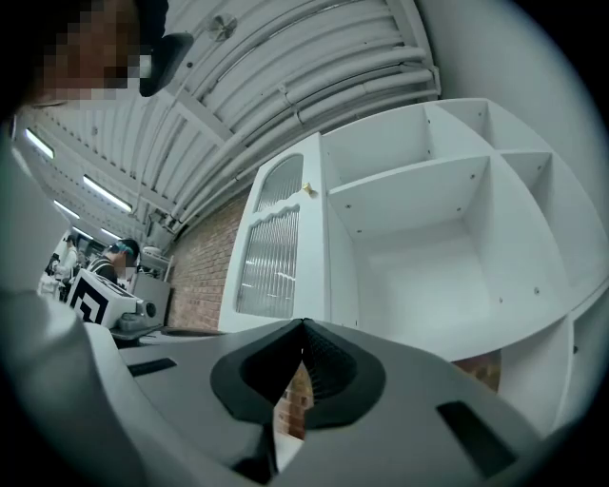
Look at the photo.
1. distance camera the shelves near (429, 238)
(A) 18.5 cm (B) 36.9 cm
(B)
2. Determine whether point (369, 161) or point (202, 222) is closer to the camera.
(A) point (202, 222) (B) point (369, 161)
(B)
3. Can you see whether point (386, 125) or point (296, 266) is farther from the camera?
(A) point (296, 266) (B) point (386, 125)
(B)
4. distance from camera to point (242, 257)?
(A) 37.4 cm (B) 79.2 cm
(A)
5. What's the z-distance of point (237, 167) from the camera?
(A) 122.3 cm (B) 75.8 cm (C) 47.0 cm (D) 197.2 cm
(A)
6. From this vantage point, how far off is point (304, 180)?
(A) 63.2 cm (B) 36.1 cm (C) 194.4 cm (D) 110.9 cm
(B)
7. how far apart point (202, 222) and the shelves near (429, 238)
(A) 928.3 cm (B) 132.1 cm (C) 253.0 cm (D) 484.7 cm
(C)
